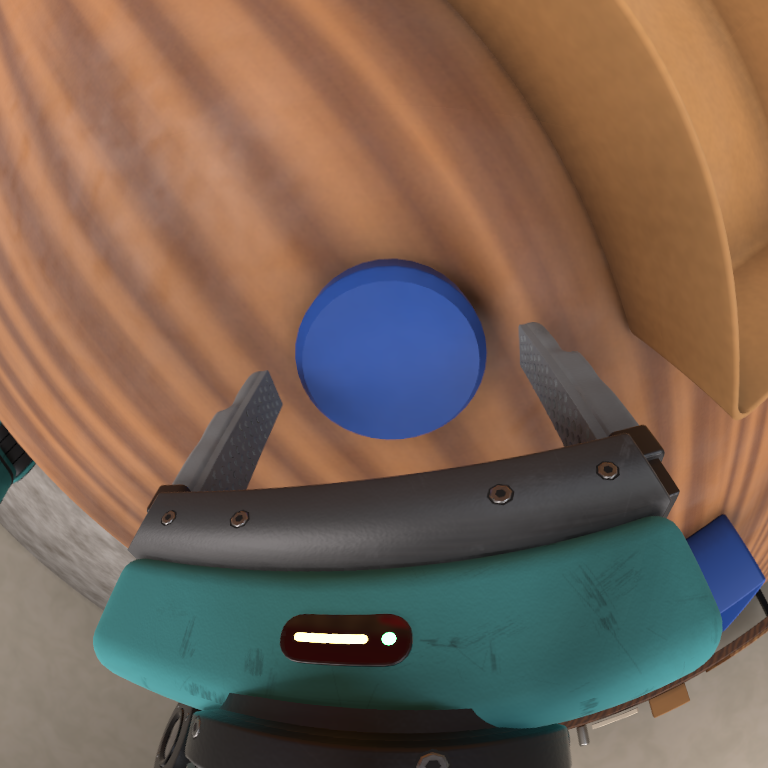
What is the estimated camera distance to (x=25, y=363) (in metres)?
0.186

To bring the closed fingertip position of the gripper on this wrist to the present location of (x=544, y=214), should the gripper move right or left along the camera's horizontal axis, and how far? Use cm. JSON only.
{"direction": "right", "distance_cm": 7.1}

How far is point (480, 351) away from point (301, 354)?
0.262 ft

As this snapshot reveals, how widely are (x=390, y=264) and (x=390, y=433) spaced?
0.082 metres

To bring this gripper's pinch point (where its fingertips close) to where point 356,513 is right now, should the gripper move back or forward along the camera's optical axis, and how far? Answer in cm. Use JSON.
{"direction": "back", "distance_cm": 9.2}

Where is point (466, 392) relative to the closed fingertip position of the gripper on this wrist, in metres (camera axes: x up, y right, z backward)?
(-0.012, 0.035, -0.011)

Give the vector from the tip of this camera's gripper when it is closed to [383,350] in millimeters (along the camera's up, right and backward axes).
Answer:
(7, -4, -1)

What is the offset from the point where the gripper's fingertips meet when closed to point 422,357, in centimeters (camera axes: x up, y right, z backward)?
(0.4, 1.3, -0.2)

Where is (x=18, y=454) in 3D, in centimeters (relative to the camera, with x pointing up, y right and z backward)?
(-15.2, -78.8, -46.3)

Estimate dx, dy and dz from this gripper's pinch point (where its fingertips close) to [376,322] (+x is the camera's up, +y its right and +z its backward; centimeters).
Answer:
(1.8, -0.7, 0.6)

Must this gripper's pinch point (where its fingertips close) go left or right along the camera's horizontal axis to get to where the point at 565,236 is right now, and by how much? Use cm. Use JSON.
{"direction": "right", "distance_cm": 8.4}

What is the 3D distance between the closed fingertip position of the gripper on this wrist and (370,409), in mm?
28

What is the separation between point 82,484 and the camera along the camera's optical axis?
0.254 meters

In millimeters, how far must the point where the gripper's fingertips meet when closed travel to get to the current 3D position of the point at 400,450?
77

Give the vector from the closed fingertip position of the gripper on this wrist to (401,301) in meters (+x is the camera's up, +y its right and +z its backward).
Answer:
(0.026, 0.003, 0.010)

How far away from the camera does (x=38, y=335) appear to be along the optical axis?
17.4 centimetres

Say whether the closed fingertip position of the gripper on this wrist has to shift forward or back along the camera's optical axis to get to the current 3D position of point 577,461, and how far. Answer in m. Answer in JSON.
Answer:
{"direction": "back", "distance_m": 0.095}

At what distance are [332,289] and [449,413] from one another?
0.262 feet

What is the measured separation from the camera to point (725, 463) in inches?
8.93

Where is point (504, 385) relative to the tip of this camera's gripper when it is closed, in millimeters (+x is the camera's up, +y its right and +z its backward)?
(-8, 63, -36)
